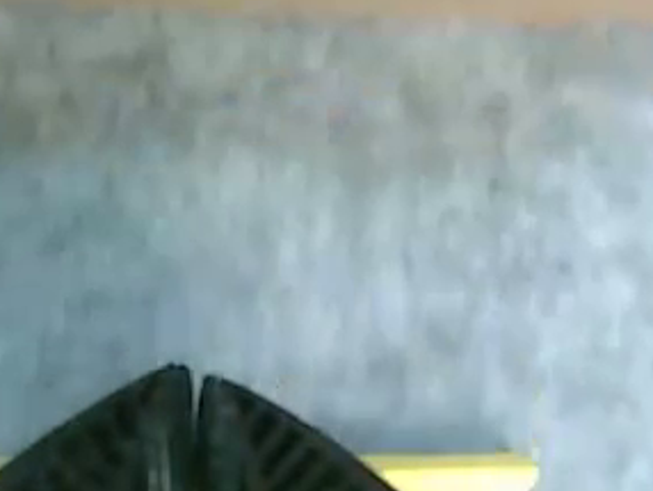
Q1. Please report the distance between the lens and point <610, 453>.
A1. That's 137 millimetres.

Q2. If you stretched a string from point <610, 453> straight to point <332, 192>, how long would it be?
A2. Approximately 49 millimetres.

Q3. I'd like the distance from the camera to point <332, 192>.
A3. The camera is 133 millimetres from point <332, 192>.

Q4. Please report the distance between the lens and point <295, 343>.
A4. Close to 133 millimetres.

